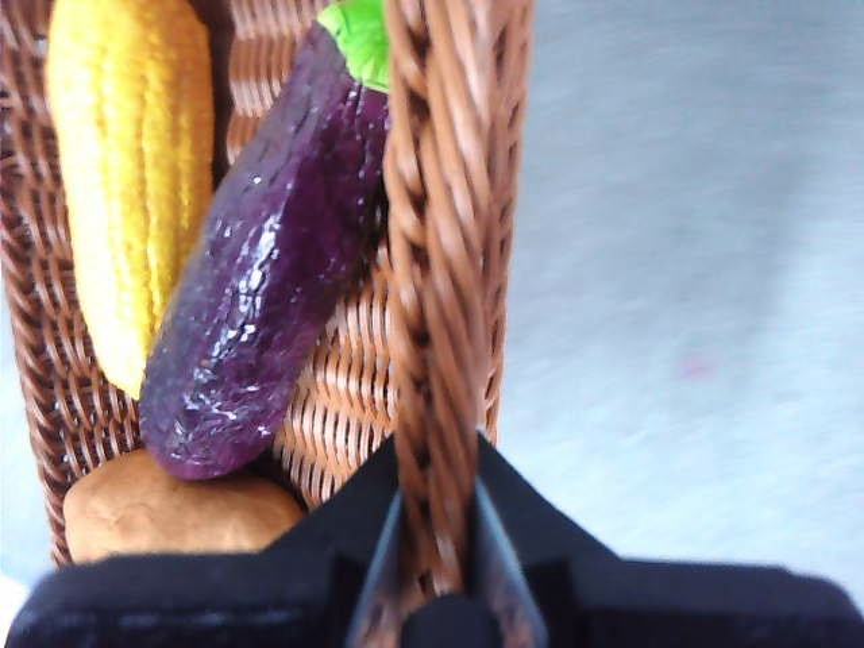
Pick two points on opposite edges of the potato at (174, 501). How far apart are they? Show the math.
Real size ≈ 8.1 cm
Edge pixels: (66, 509), (291, 494)
Size in pixels = √((291 - 66)² + (509 - 494)²) = 225 px
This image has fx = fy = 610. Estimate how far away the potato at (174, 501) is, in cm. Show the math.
Depth = focal length · real size / size in pixels = 610 · 8.1 / 225 = 22.0 cm
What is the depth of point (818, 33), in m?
0.24
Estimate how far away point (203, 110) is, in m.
0.20
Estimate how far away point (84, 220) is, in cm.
19.1
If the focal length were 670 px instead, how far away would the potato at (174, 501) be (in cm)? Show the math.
Depth = focal length · real size / size in pixels = 670 · 8.1 / 225 = 24.1 cm
